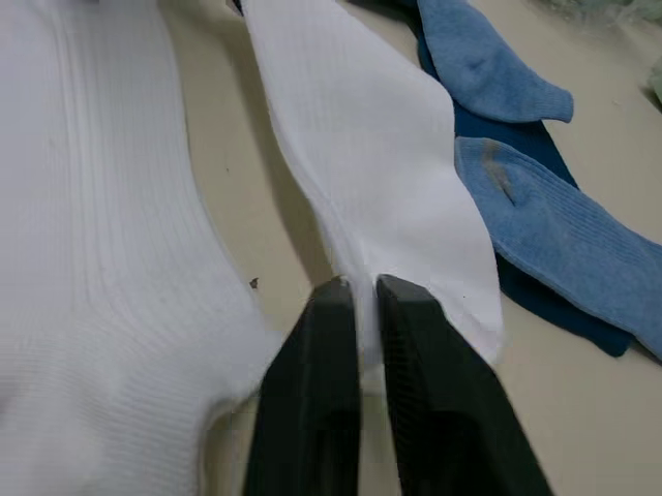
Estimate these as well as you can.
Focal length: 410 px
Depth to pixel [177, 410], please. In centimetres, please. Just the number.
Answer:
9.1
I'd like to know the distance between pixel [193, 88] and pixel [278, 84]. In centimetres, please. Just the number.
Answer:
3.7
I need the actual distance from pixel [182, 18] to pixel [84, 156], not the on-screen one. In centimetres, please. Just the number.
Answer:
8.7
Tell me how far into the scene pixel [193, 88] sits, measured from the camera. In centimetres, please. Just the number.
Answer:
15.5
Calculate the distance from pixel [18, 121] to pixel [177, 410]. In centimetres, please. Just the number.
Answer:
10.2
